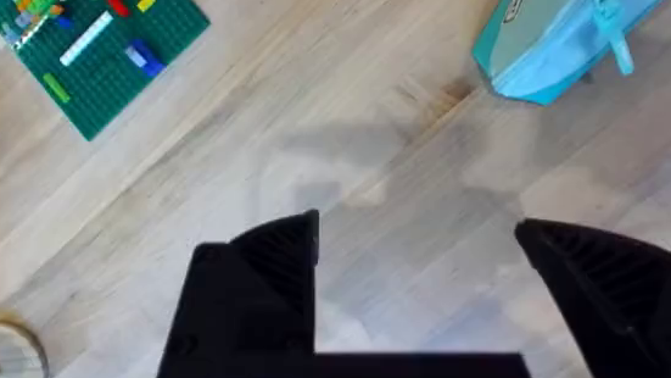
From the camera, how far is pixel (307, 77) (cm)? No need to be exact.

It's 39 cm away.

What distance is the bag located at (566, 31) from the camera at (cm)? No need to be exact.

It's roughly 29 cm from the lens.

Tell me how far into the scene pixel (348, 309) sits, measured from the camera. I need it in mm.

Pixel (348, 309) sits about 392 mm away.

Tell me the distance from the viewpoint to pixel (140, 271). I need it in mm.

The camera is 411 mm from pixel (140, 271).

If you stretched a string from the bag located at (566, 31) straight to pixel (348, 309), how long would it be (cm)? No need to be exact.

I'd say 27 cm.

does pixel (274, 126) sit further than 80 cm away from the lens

no

